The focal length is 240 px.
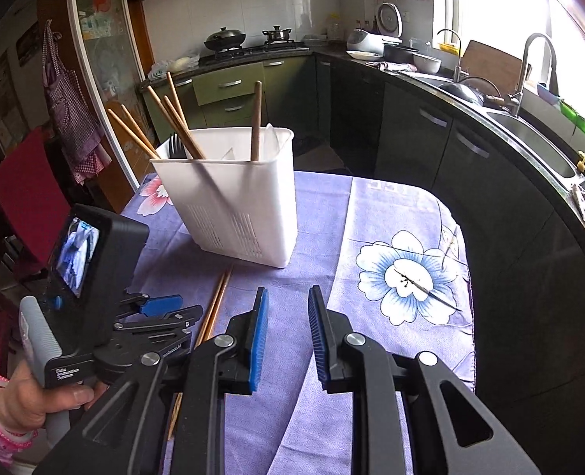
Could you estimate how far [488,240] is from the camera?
1.718ft

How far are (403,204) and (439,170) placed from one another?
1.597 feet

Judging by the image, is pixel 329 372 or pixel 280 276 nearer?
pixel 329 372

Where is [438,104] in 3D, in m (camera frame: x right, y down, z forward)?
(0.462, -0.415, 0.563)

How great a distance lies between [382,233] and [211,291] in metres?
0.243

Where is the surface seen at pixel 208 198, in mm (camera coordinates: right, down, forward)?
(-83, -38, 226)

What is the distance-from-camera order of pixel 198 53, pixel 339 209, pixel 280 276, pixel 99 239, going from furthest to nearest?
pixel 198 53 → pixel 339 209 → pixel 280 276 → pixel 99 239

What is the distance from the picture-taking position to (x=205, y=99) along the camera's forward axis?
4.398 ft

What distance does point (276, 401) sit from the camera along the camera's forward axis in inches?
7.73

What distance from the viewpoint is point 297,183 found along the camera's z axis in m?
0.408

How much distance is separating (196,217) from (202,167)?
0.086 meters

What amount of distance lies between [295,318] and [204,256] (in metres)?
0.156

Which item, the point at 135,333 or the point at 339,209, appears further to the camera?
the point at 339,209

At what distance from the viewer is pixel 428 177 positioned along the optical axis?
75.8 centimetres

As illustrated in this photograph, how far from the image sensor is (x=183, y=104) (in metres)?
1.389

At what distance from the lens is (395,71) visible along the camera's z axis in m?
0.767

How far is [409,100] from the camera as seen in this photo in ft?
2.294

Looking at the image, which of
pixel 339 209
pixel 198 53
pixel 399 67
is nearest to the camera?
pixel 339 209

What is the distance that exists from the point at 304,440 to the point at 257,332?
0.579 feet

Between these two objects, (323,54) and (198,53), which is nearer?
(323,54)

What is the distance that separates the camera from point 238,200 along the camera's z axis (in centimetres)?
21.4

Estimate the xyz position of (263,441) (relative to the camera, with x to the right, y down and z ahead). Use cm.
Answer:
(-2.6, 19.7, 16.8)

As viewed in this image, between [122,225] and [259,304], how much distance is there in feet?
0.288
